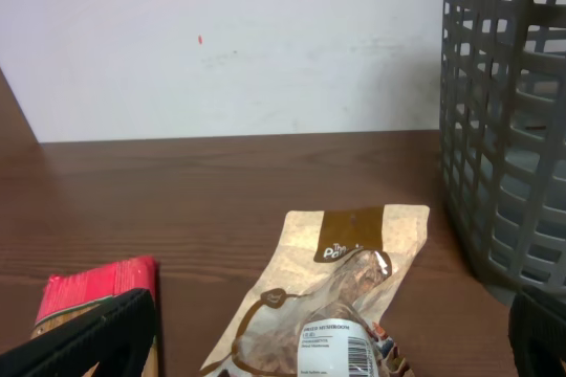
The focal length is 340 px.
In this wrist-cam shot, is the barcode label near [358, 347] on the left or the right side of the fingers? Answer: Right
how far is the brown packet near [303, 331] away from the gripper tips
Roughly is fine. Spell it out. Answer: One hundred forty-two millimetres
Distance the end effector must still advance to come level with the barcode label near [358, 347]? Roughly is fine. Spell it out. Answer: Seventy-four millimetres
Figure out if the end effector must move up or down in its own image frame to point at the barcode label near [358, 347]. Answer: Down
